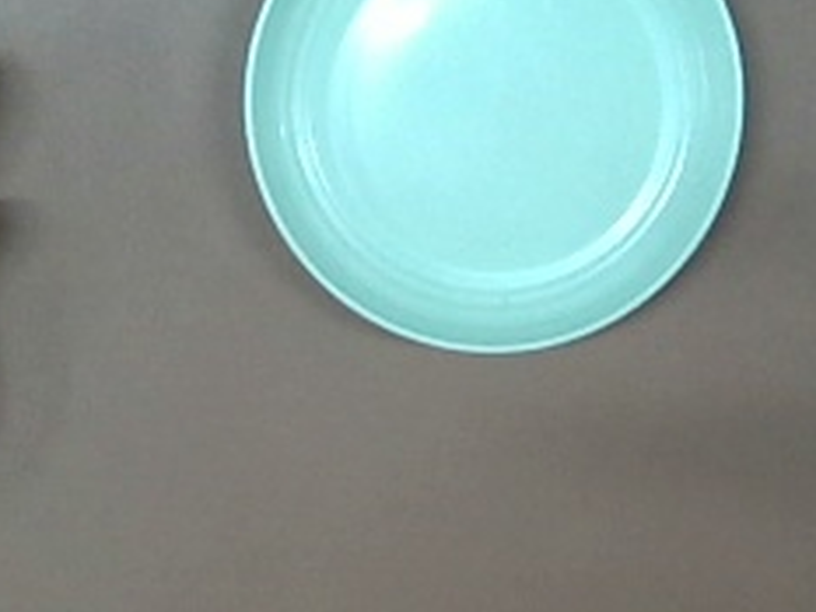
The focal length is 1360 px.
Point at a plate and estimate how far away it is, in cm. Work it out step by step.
Position in the image: (495, 50)
Edges: (246, 99), (740, 99)
Span in pixels = 740 - 246 = 494 px
Real span ~ 19.7 cm
Distance from the camera = focal length * real span / span in pixels = 1360 * 19.7 / 494 = 54.2 cm
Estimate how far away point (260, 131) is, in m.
0.547
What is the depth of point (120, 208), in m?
0.578
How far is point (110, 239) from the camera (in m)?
0.581
